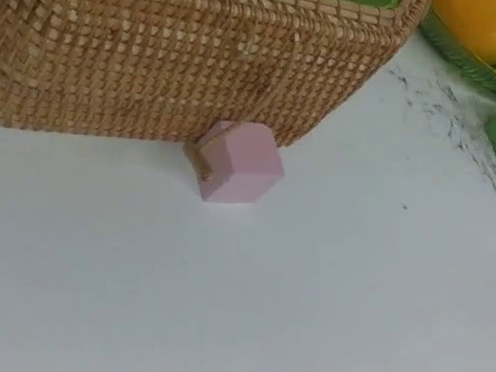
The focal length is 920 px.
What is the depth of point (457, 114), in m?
0.710
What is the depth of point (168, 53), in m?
0.462
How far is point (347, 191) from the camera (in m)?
0.595
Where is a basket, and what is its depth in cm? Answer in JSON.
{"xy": [89, 38], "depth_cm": 43.7}
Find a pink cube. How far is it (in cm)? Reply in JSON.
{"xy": [239, 150], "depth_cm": 51.5}
